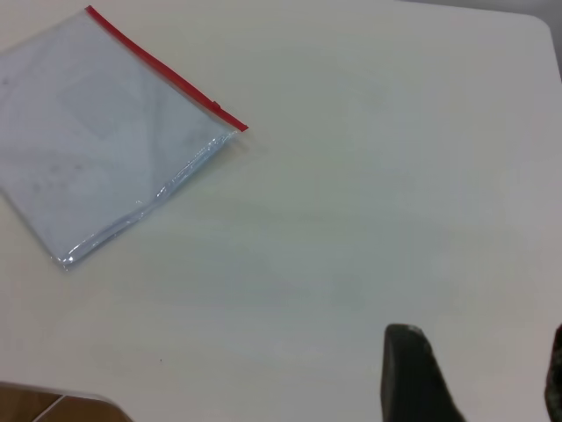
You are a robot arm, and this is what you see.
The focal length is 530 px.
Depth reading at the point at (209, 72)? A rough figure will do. 652 millimeters
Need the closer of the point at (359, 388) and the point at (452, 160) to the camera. the point at (359, 388)
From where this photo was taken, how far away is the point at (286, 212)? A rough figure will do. 550 millimeters
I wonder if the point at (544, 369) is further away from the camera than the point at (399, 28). no
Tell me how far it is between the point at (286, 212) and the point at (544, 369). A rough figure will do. 274 millimeters
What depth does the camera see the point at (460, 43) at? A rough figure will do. 685 millimeters
